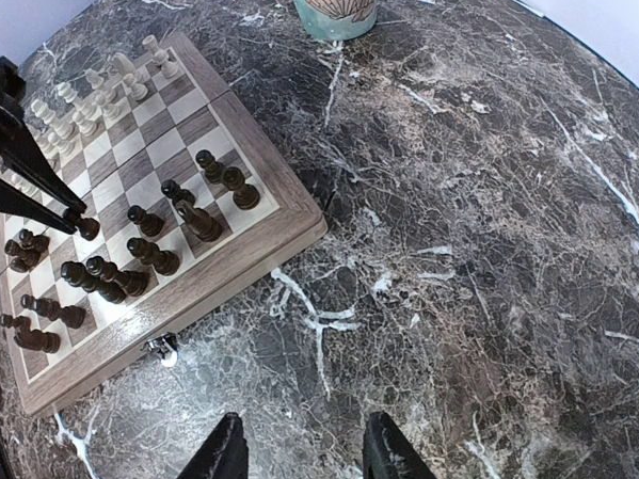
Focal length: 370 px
The camera sees the point at (451,299) at a depth of 0.216 m.
From where the picture was taken, the point at (516,182) is about 0.235 m away.
By my estimate, the point at (457,258) is 0.225 m from the camera.
In this image, the depth of the point at (616,201) is roughly 0.216 m.
The point at (446,362) is more remote from the camera than the point at (190,469) by 0.141 m.
The estimated depth of the point at (120,434) from the camera is 0.215 m.
The estimated distance from the point at (516,182) to the point at (446,362) is 0.135 m.
Between the point at (190,469) and the point at (457,258), the distance is 0.203 m.
